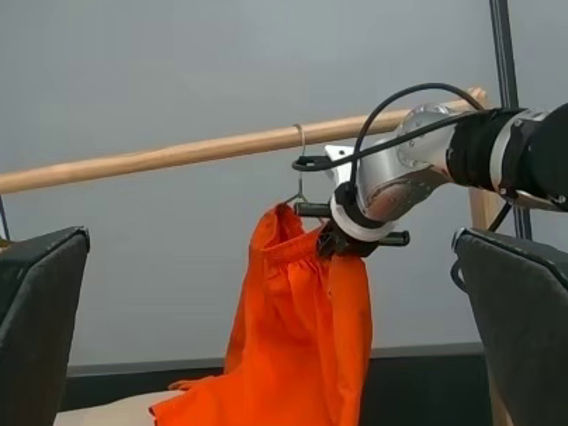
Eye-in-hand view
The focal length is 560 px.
please estimate depth for the point at <310, 412>
In millimetres, please. -> 575mm
How much further from the camera does the point at <257, 311> appear to be than the point at <175, 423>? In millimetres, please. -> 108mm
So which is further, the point at <280, 318> or the point at <513, 65>? -> the point at <513, 65>
Range to the point at <339, 263>? In millimetres, please. -> 544mm
Work out how far the point at <310, 412> is from the point at <395, 131>. In millimetres, please. -> 297mm
How far off is the point at <395, 131> from whoever took this picture? In millimetres, please. -> 487mm
